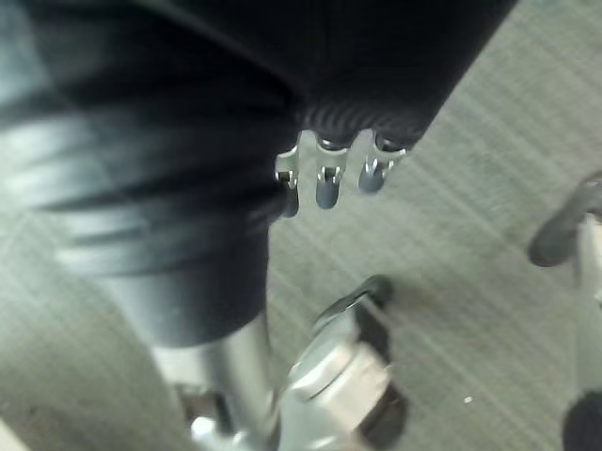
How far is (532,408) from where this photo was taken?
51.9cm

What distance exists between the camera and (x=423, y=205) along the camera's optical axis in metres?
0.518

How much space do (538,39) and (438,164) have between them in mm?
258

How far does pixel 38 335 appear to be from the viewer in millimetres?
645

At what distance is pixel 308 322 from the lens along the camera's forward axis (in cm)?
56.6

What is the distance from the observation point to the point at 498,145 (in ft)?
1.615

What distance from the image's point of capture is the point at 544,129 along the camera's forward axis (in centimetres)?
48.0

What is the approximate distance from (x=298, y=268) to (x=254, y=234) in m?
0.499

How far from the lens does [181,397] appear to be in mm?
78

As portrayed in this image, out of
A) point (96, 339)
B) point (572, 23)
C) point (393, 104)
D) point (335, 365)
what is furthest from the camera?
point (96, 339)

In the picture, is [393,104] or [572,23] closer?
[393,104]

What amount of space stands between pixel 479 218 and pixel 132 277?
1.893 ft

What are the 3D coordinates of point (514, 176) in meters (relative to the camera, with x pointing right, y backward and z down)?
(0.381, -0.493, -0.106)

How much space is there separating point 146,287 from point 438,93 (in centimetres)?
9.3

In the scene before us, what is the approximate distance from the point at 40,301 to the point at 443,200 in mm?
878

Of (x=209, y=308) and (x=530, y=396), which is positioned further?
(x=530, y=396)

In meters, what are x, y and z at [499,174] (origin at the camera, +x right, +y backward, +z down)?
(0.355, -0.496, -0.110)

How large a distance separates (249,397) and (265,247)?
0.153 ft

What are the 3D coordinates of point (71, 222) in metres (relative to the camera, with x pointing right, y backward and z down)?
(-0.043, -0.054, -0.003)

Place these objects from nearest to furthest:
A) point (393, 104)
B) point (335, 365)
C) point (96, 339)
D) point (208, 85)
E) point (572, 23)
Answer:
point (208, 85)
point (393, 104)
point (335, 365)
point (572, 23)
point (96, 339)

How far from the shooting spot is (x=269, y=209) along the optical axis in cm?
6.6

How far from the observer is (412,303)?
535 millimetres
